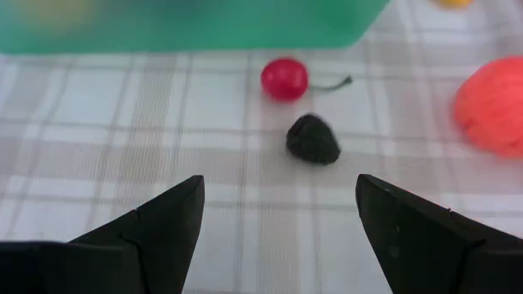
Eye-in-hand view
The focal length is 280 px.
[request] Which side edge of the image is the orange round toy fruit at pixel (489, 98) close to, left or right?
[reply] Right.
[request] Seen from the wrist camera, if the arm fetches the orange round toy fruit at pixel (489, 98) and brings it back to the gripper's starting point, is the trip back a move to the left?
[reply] Yes.
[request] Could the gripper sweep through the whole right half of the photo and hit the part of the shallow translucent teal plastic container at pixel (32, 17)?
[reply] No.
